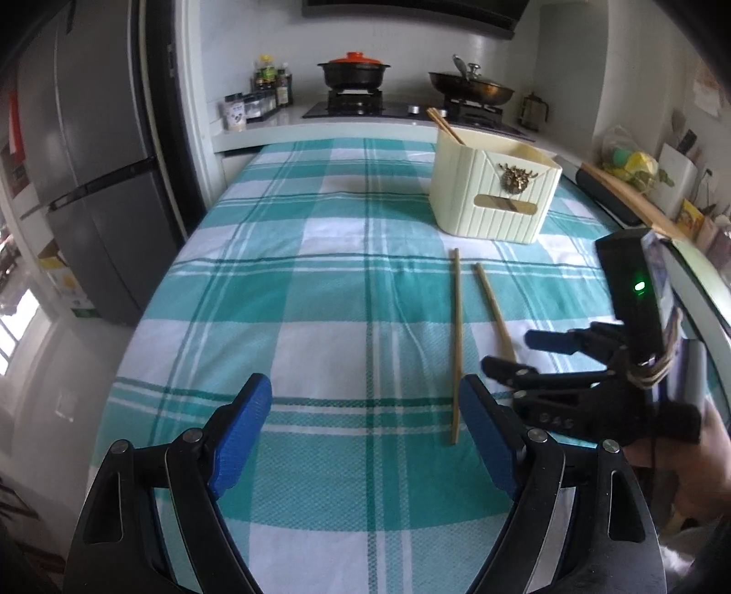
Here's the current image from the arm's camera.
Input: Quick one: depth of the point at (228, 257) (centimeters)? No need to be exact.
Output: The point at (228, 257) sits about 32 centimeters away.
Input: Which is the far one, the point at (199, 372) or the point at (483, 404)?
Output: It would be the point at (199, 372).
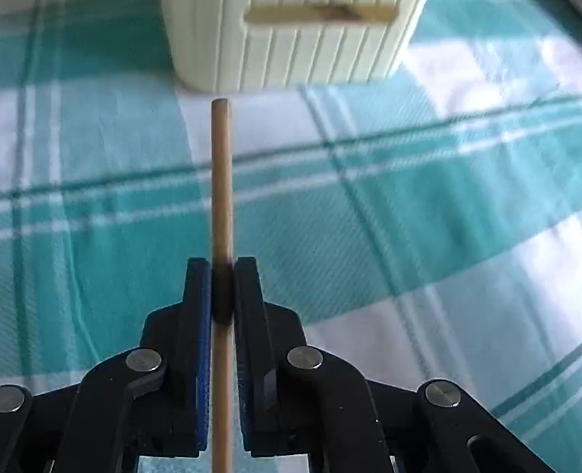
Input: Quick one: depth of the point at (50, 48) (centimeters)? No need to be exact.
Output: The point at (50, 48) sits about 25 centimeters away.
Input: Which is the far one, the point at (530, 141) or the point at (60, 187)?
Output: It would be the point at (530, 141).
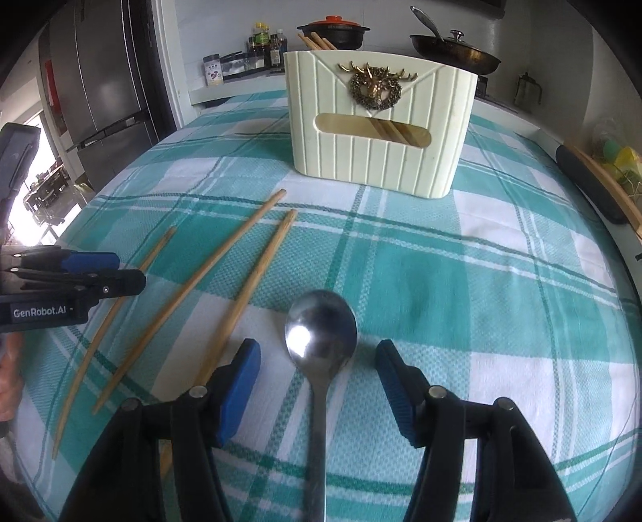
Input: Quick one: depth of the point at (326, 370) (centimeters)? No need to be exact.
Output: The point at (326, 370) sits about 11 centimeters away.
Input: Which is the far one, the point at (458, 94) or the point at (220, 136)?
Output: It would be the point at (220, 136).
